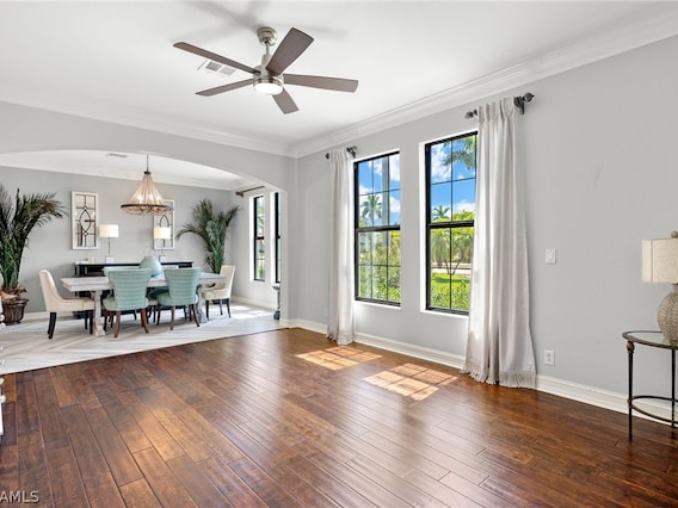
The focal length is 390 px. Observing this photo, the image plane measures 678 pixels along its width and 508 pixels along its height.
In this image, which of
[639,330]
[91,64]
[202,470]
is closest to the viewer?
[202,470]

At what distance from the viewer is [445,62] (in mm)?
3287

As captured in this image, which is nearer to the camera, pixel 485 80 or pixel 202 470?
pixel 202 470

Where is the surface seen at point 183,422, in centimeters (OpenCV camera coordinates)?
(-109, 119, 272)

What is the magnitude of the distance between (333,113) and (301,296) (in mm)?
2780

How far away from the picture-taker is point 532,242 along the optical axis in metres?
3.38

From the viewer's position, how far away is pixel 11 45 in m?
2.97

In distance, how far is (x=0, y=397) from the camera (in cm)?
223

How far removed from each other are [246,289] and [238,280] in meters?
0.39

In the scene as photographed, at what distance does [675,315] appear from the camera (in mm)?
2398

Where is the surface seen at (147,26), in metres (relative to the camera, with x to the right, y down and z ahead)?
(-1.36, -1.61, 2.75)

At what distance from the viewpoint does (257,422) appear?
273 cm

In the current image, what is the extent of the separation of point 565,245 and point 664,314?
2.90 ft

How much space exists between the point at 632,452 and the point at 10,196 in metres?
8.65

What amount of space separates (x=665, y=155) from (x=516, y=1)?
58.0 inches

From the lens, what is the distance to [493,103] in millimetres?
3519

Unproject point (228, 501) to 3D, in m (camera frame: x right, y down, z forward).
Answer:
(-0.53, 1.20, 1.87)

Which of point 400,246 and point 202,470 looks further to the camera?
point 400,246

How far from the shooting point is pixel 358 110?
445cm

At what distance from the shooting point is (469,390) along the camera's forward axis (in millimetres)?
3323

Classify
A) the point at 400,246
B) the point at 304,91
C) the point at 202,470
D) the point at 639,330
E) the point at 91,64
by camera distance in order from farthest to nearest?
the point at 400,246 > the point at 304,91 > the point at 91,64 > the point at 639,330 > the point at 202,470

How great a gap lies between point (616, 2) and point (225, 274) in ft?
20.5

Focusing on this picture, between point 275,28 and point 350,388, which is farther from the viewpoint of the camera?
point 350,388
